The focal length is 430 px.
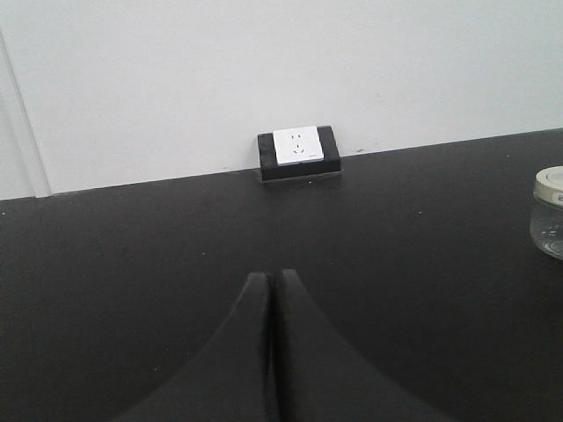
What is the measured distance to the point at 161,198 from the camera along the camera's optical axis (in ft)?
2.48

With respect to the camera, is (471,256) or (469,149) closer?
(471,256)

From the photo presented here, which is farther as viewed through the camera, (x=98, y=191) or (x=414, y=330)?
(x=98, y=191)

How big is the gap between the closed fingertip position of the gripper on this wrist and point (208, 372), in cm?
5.2

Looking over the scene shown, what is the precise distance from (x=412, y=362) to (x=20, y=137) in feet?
2.56

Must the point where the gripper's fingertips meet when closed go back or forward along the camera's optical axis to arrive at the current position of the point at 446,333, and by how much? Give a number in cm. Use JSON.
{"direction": "forward", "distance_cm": 24.4}

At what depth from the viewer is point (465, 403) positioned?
0.30m

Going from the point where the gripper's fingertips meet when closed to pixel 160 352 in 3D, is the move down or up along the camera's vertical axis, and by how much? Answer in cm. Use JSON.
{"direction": "down", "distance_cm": 11.6}

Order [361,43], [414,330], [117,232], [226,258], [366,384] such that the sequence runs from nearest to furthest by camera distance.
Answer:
1. [366,384]
2. [414,330]
3. [226,258]
4. [117,232]
5. [361,43]

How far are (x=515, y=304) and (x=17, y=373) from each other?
448mm

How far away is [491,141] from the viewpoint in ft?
2.76

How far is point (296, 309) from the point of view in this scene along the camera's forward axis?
9.3 cm

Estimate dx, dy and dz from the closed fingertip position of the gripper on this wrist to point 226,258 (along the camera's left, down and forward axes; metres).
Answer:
(0.056, 0.056, 0.407)

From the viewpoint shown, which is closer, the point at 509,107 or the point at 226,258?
the point at 226,258

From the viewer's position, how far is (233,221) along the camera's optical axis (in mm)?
630

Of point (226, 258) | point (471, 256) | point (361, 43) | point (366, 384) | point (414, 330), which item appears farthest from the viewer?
point (361, 43)

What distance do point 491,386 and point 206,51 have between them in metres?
0.67

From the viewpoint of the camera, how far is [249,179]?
79.3 centimetres

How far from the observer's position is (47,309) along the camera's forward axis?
468 mm

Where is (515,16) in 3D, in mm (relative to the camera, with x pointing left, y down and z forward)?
(-447, -319, 796)

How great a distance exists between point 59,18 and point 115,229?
0.39 meters

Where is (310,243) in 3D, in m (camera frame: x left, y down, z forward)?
(-0.048, 0.069, 0.539)

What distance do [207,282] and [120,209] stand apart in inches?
12.13

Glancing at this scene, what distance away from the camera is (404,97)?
83.4 centimetres

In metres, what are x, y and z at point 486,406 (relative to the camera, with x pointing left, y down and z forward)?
(-0.146, 0.149, 0.294)

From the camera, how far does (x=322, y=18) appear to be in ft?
2.53

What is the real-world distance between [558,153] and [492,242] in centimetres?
36.2
